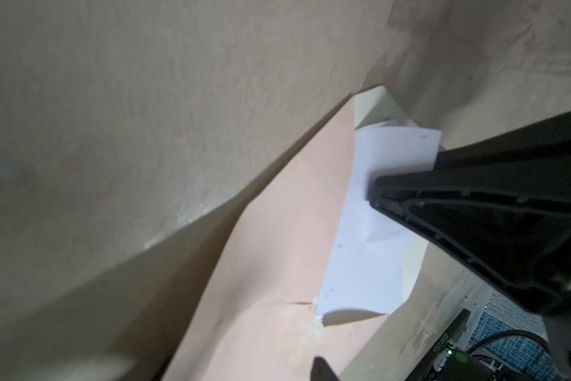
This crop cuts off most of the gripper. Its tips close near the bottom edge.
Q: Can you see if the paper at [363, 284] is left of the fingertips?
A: nope
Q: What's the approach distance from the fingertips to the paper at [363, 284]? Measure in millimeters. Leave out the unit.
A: 62
